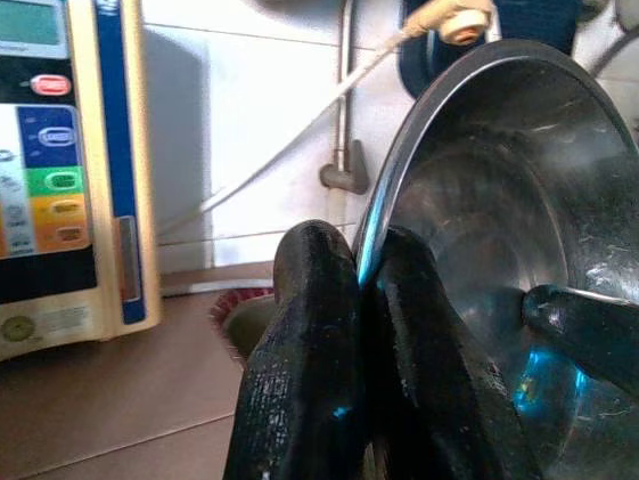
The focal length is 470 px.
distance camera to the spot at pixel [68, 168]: 308 millimeters
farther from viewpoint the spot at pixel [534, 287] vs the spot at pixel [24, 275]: the spot at pixel [24, 275]
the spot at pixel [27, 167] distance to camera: 295 millimeters
